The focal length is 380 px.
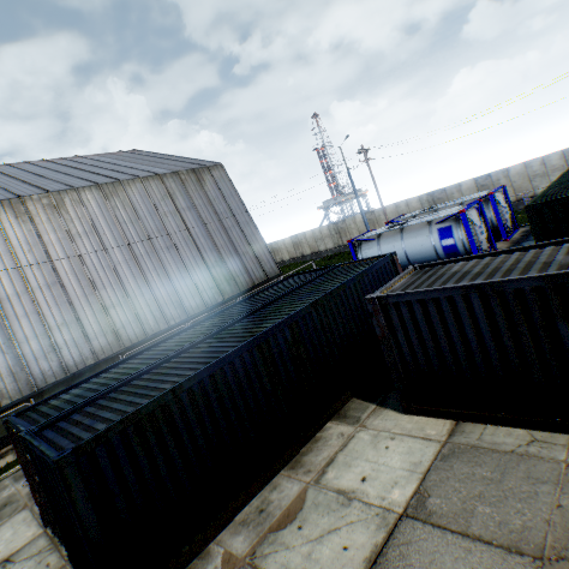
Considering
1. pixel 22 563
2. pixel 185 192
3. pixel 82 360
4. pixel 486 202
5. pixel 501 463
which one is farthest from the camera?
pixel 185 192

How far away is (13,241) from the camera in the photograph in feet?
58.5

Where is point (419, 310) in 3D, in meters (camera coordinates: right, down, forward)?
(2.86, 0.51, 8.75)

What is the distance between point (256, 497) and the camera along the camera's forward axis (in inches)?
338

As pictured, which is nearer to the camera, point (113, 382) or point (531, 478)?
point (531, 478)

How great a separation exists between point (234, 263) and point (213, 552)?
20.1 m

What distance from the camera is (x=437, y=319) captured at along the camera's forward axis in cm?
857

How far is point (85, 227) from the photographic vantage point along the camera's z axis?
805 inches

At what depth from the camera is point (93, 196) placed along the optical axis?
21.3 meters

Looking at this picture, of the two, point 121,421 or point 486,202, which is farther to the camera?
point 486,202

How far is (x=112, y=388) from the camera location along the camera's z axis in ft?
29.6

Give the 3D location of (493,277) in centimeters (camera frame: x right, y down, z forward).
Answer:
(410, -18, 813)

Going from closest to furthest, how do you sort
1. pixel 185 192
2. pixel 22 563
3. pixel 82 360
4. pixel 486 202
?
1. pixel 22 563
2. pixel 82 360
3. pixel 486 202
4. pixel 185 192

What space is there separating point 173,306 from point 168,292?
3.01 feet

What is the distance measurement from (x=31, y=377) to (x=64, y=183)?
1154 cm

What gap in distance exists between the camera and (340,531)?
7.12 meters

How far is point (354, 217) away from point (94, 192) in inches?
1130

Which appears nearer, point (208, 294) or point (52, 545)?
point (52, 545)

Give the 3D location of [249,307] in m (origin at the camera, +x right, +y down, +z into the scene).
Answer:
(-1.35, 0.78, 13.91)

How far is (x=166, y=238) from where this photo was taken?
2355 cm

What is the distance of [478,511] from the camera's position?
6729mm

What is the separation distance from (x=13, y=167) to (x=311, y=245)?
3221 centimetres

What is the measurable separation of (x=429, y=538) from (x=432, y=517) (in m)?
0.40
